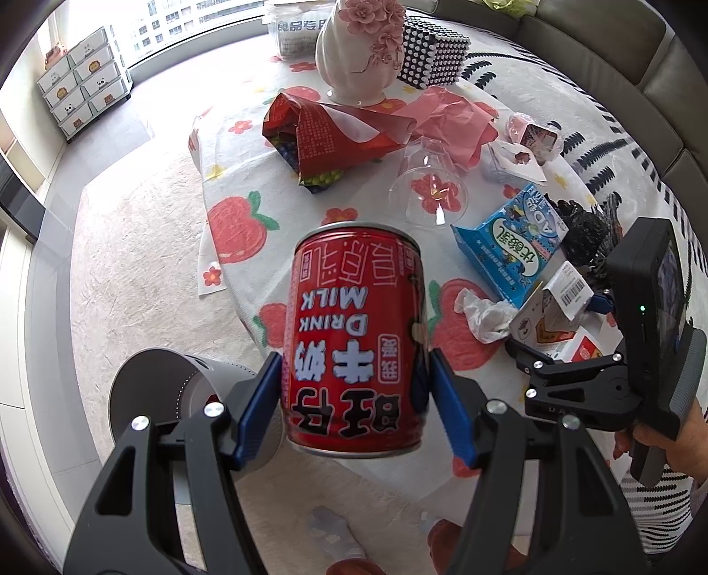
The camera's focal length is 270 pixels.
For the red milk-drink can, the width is 5.5 cm.
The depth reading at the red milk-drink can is 8.9 cm.
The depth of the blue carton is 20.0 cm.
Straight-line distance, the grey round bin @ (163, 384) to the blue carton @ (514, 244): 55.9 cm.
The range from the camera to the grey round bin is 38.1 cm.
